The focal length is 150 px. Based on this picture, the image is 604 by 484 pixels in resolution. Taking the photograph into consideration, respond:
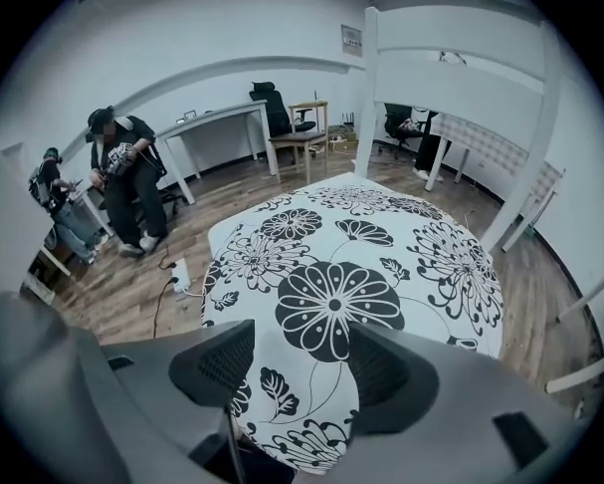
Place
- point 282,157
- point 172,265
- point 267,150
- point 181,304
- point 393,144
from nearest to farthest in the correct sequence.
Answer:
point 181,304 < point 172,265 < point 267,150 < point 282,157 < point 393,144

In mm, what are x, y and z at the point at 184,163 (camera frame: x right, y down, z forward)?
(-1670, -1130, 1678)

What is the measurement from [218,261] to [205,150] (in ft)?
7.886

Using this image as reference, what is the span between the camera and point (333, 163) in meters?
1.742

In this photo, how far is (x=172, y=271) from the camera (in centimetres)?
71.1

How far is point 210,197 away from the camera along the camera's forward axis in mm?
1364

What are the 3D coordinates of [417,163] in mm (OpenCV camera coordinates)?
(1404, -957, 1454)

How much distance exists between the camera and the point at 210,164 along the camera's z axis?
1896mm

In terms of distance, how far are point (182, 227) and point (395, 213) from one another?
142.2cm

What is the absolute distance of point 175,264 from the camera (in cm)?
74.0

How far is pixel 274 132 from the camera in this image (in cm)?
153.7

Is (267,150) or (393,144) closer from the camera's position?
(267,150)

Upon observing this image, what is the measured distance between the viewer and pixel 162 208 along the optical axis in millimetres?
1014

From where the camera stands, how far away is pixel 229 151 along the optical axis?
1918 mm

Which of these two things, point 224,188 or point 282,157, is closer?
point 224,188

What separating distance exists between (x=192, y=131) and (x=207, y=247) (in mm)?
1839

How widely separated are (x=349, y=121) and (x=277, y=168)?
2.069 meters

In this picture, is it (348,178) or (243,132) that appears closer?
(348,178)

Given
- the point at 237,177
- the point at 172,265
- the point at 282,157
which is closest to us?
the point at 172,265

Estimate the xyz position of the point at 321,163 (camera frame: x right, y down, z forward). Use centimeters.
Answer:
(25.2, -98.3, 176.2)

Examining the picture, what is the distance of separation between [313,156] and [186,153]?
181.3cm

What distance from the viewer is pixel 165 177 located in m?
1.619

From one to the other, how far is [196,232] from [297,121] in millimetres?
1716
